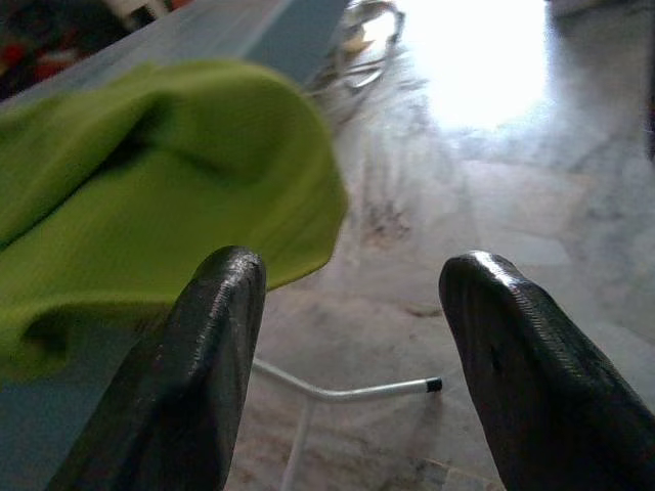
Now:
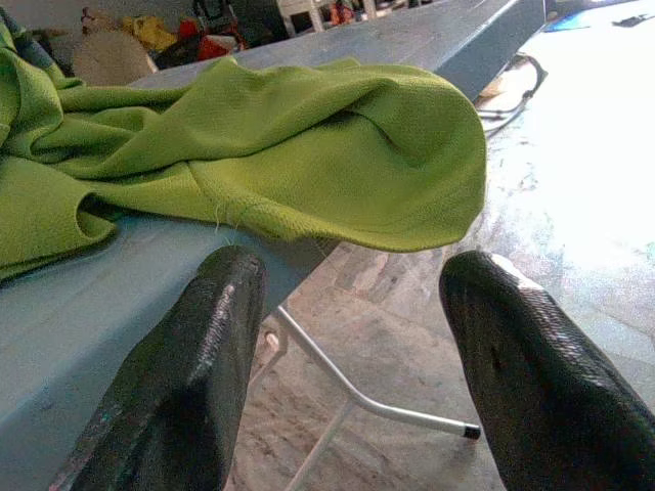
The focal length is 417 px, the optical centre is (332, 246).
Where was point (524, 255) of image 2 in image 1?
[433, 197]
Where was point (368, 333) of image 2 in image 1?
[311, 322]
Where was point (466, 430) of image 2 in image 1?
[428, 385]
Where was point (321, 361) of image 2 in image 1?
[269, 373]
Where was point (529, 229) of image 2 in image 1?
[430, 171]
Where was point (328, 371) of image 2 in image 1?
[278, 381]
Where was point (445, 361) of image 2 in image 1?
[390, 323]
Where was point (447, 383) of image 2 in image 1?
[399, 344]
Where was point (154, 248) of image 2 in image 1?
out of view
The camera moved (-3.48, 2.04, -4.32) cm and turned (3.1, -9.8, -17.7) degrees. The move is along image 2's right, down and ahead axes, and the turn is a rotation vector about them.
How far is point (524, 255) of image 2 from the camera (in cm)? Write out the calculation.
Same point in image 1: (433, 197)
Lens distortion: small
With the camera's turn undone = (433, 197) rotated by (-3.1, 9.8, 17.7) degrees = (518, 263)
Disparity in y = 263 - 255 = 8 px, too small to triangulate
Depth by eye ≈ 108.3 cm
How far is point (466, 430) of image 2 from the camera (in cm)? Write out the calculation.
Same point in image 1: (428, 385)
Lens distortion: small
With the camera's turn undone = (428, 385) rotated by (-3.1, 9.8, 17.7) degrees = (454, 453)
Disparity in y = 453 - 430 = 23 px
Pixels from centre = 453 - 246 = 207 px
Depth = (focal length × move down - pixels from centre × move ahead) / disparity = (417 × 2.04 - 207 × (-4.32)) / 23 = (850.68 - (-894.24)) / 23 = 1744.92 / 23 = 75.9 cm
